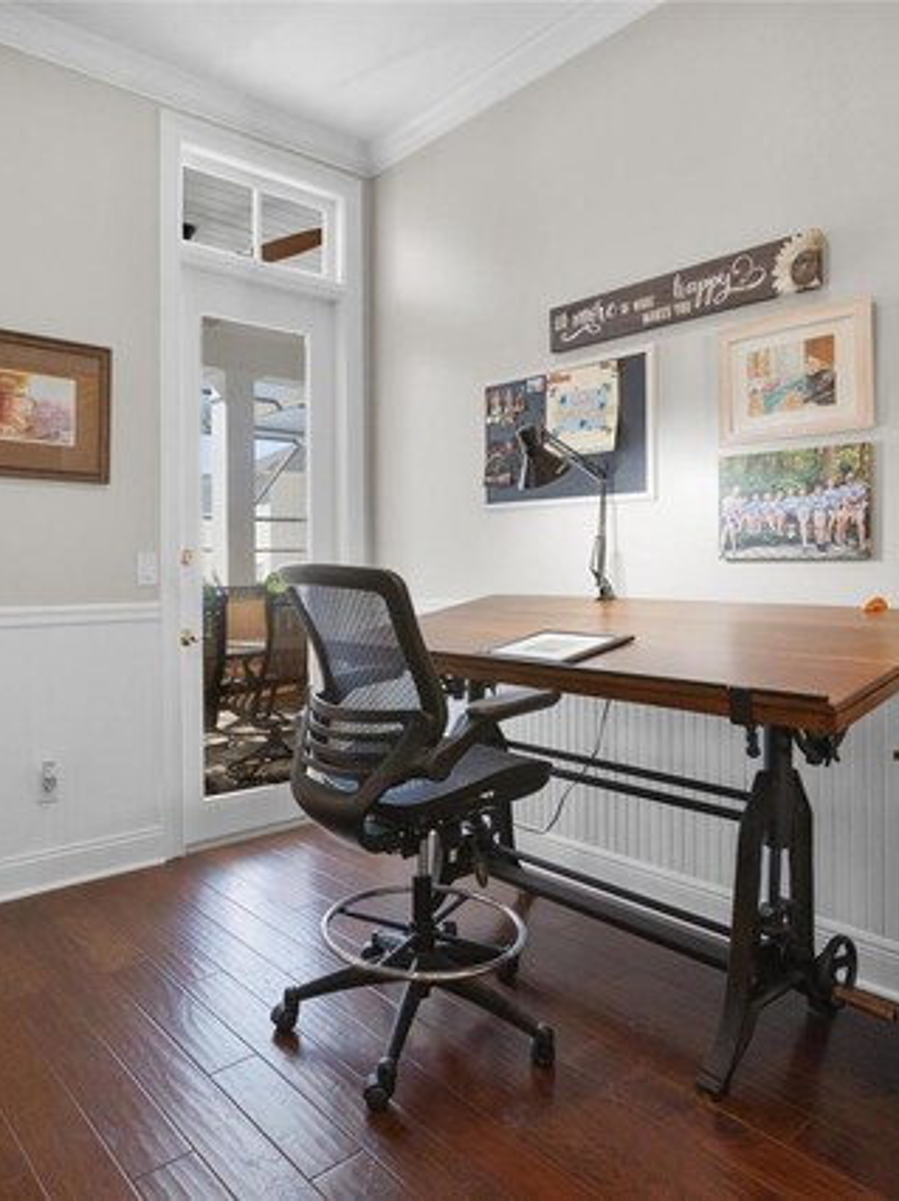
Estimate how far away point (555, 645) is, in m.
2.148
